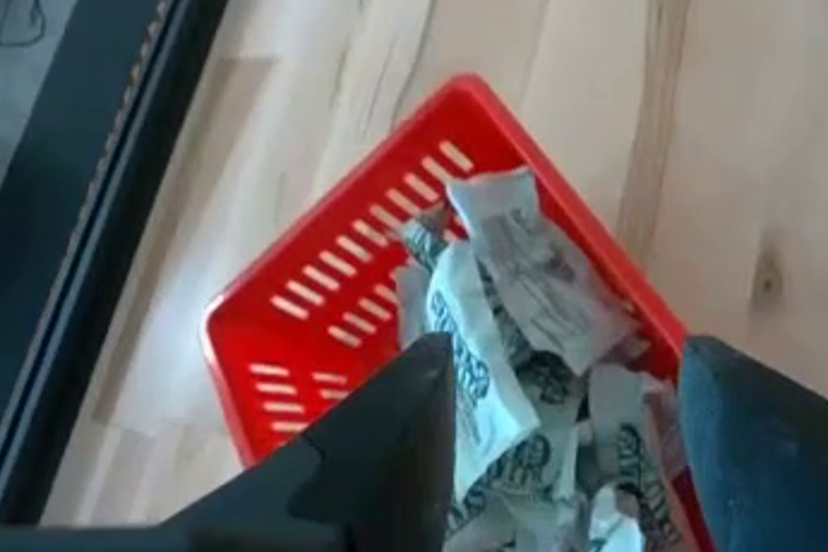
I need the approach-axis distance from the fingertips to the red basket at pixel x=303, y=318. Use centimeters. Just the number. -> 12
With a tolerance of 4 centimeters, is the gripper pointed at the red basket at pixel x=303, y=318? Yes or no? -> no
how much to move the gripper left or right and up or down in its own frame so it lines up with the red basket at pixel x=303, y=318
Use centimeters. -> 7 to the left, 5 down
